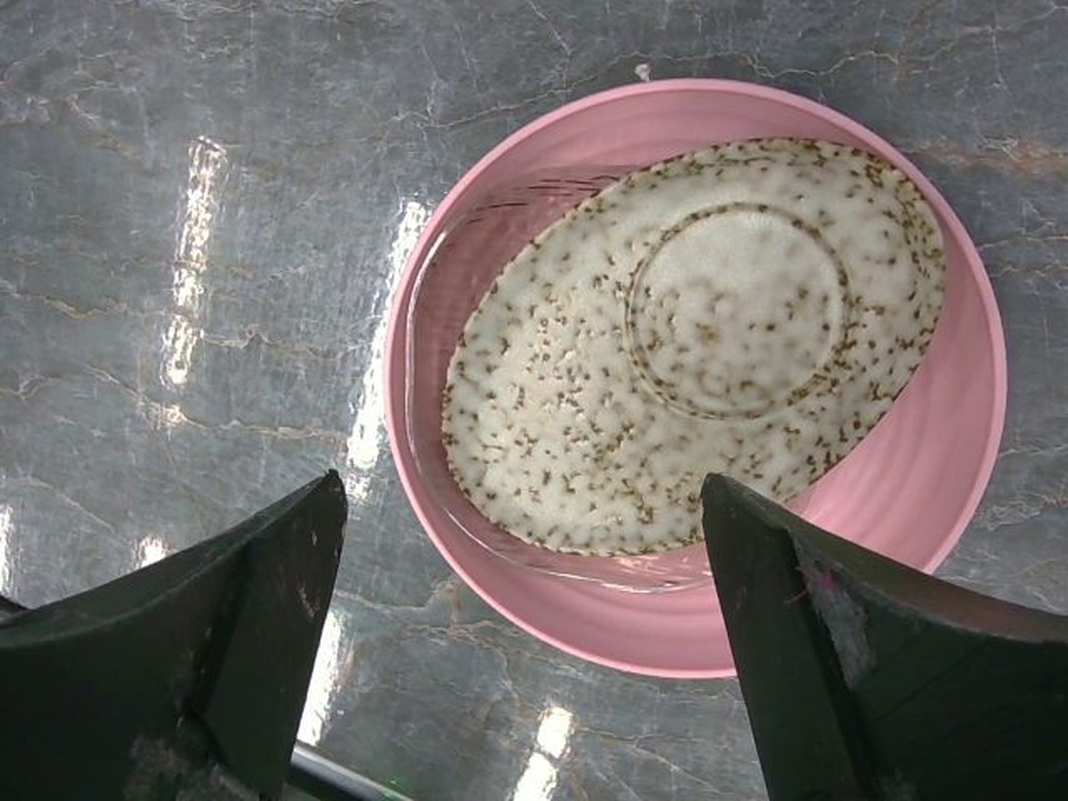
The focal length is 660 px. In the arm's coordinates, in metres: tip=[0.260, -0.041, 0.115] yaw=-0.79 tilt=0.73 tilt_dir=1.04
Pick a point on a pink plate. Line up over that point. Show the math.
Pink plate: at (903, 496)
Going straight down, the gripper lands at: (577, 423)
Offset right in the image ≈ 0.110 m
Offset up in the image ≈ -0.024 m
Image right, in the arm's axes = (cos(yaw), sin(yaw)) = (cos(-0.79), sin(-0.79)) = (0.704, -0.710)
Image up, in the arm's axes = (-sin(yaw), cos(yaw)) = (0.710, 0.704)
Move = offset right × image right + offset up × image up = 0.110 × (0.704, -0.710) + (-0.024) × (0.710, 0.704) = (0.060, -0.095) m
Target = tip + move = (0.260, -0.041) + (0.060, -0.095) = (0.320, -0.136) m
Distance to move = √(0.060² + (-0.095)²) = 0.112 m
Lined up already (within 0.02 m)? 0.112 ≥ 0.02, so no
